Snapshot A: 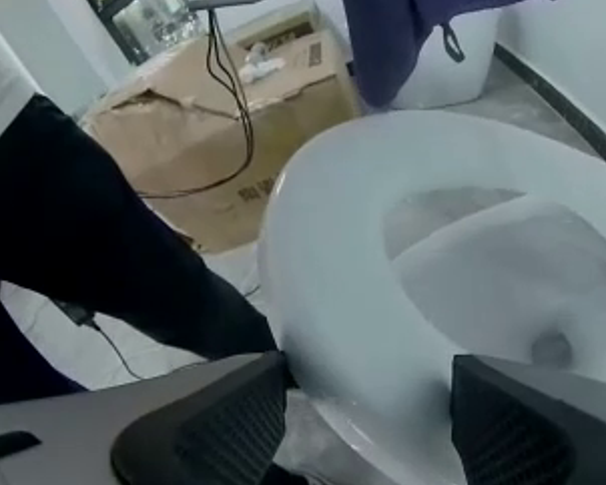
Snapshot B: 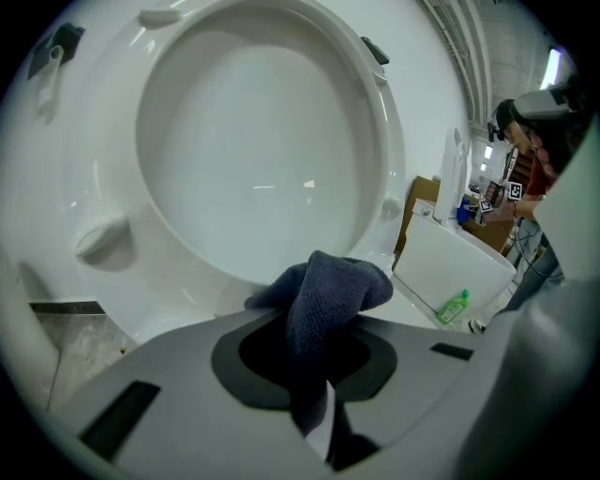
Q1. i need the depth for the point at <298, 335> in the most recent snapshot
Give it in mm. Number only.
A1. 73

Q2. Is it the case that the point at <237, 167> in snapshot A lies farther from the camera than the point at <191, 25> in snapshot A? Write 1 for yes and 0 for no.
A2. 0

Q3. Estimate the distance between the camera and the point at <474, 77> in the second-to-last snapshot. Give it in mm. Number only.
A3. 991

